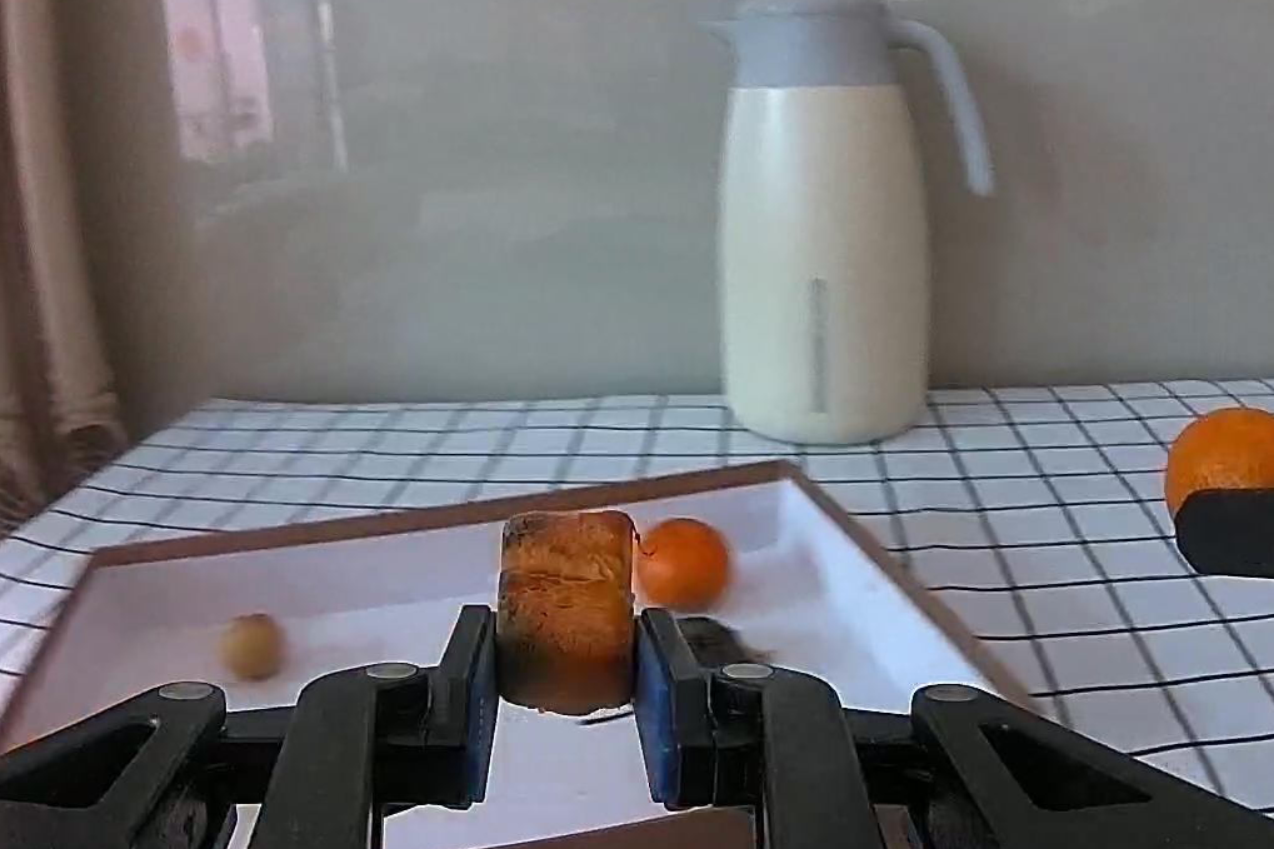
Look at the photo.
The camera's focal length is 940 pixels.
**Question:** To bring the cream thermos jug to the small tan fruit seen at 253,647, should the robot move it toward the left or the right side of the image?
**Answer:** Left.

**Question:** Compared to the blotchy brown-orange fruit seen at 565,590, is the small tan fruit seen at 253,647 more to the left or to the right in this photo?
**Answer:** Left.

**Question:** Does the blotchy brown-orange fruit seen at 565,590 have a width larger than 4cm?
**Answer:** No.

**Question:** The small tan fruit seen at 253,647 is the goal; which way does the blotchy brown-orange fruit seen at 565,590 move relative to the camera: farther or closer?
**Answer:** Farther.

